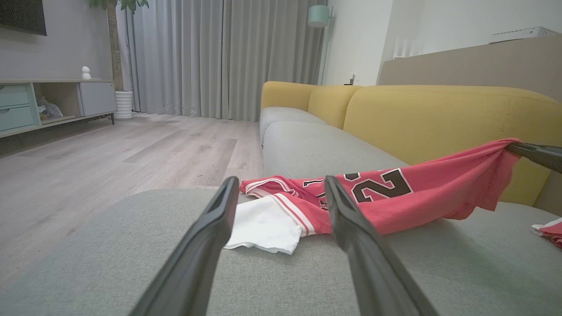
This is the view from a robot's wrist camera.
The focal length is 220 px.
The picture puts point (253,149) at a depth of two hundred three centimetres.
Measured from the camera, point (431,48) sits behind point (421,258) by one hundred nineteen centimetres.
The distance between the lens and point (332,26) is two hundred ninety-four centimetres.
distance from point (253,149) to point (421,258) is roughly one hundred eighty-two centimetres
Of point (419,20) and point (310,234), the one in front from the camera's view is point (310,234).
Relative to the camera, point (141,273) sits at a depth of twenty-four centimetres.
